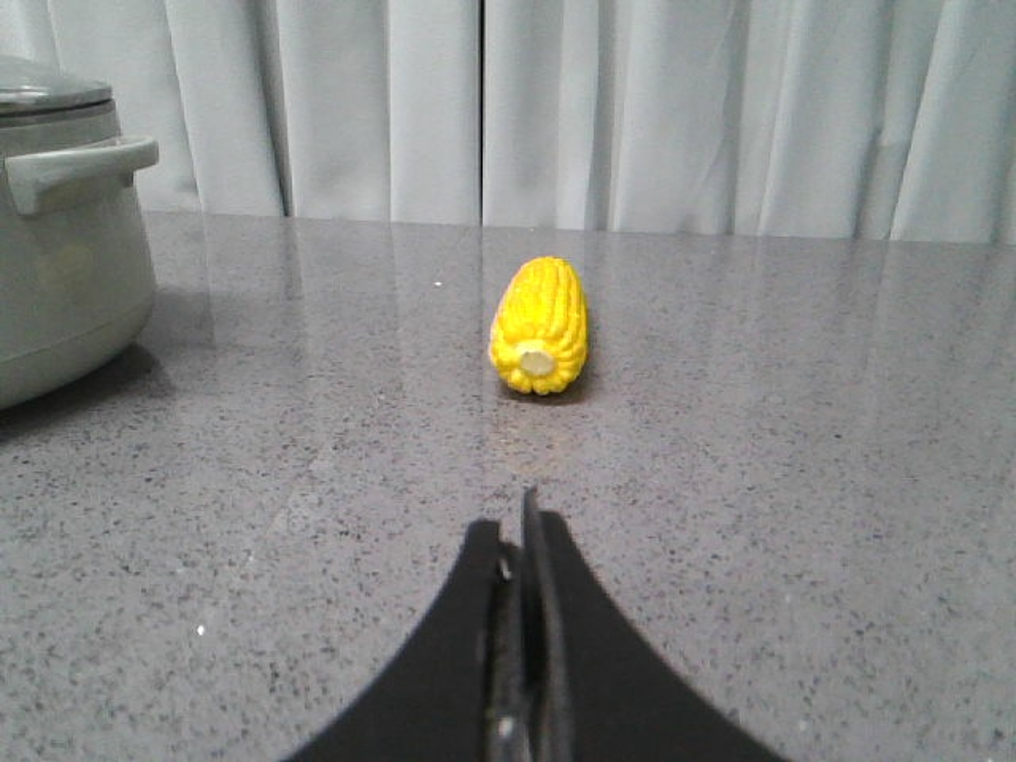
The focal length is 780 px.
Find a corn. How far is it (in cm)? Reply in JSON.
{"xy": [537, 329], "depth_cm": 39.0}
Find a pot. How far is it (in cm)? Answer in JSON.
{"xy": [75, 261], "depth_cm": 36.5}
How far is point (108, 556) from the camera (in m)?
0.280
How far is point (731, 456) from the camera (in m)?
0.352
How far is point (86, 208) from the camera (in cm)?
36.1
